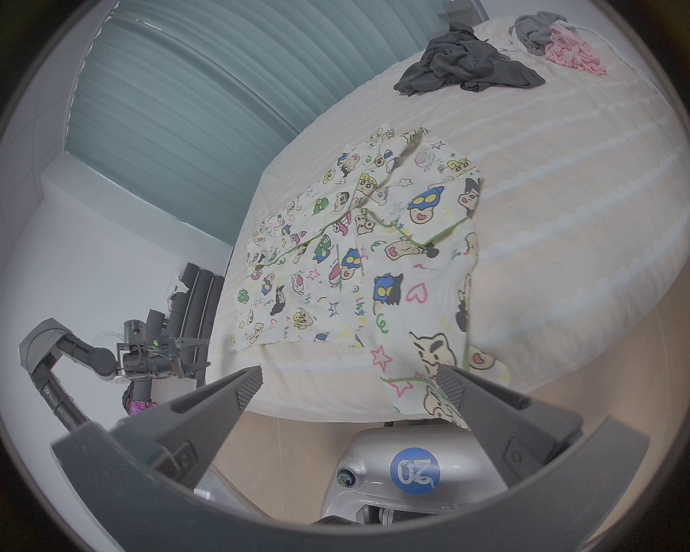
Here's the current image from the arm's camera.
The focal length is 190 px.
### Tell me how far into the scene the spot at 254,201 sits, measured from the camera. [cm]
That's 97.4 cm.

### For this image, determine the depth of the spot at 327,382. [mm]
The camera is 230 mm from the spot at 327,382.

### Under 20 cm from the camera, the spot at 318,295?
no

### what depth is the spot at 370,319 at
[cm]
That's 21.8 cm.

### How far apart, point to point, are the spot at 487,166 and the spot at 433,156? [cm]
It's about 9.0 cm.

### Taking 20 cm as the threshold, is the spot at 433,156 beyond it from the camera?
yes

